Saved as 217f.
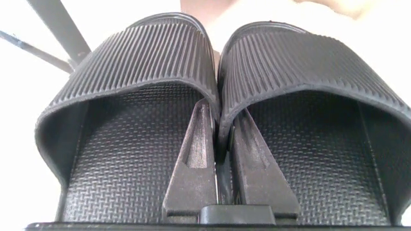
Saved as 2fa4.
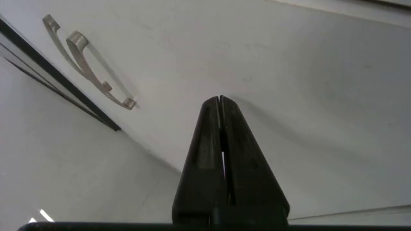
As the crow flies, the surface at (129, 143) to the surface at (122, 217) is 0.28 metres.
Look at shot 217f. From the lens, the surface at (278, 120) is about 0.12 metres away.
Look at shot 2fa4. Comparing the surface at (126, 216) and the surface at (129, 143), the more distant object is the surface at (129, 143).
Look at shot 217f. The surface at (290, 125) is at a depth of 0.12 metres.
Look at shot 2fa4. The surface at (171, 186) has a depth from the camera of 0.77 metres.
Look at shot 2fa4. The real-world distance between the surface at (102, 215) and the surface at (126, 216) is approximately 0.09 metres.
